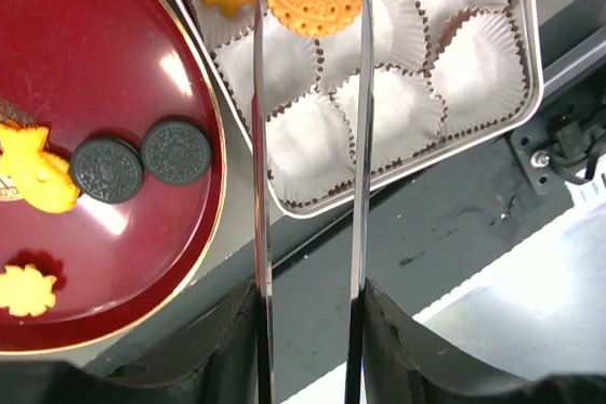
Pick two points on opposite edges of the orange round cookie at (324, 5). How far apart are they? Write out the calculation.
Physical size ≈ 4.1 cm
Edges: (268, 5), (361, 5)
Size in the image = 361 - 268 = 93 px
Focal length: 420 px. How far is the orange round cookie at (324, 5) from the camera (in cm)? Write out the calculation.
Depth = focal length · physical size / size in the image = 420 · 4.1 / 93 = 18.5 cm
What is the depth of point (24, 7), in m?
0.24
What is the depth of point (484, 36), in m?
0.27
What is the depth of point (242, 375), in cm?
10.3
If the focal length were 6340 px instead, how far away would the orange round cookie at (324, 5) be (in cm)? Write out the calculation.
Depth = focal length · physical size / size in the image = 6340 · 4.1 / 93 = 279.5 cm
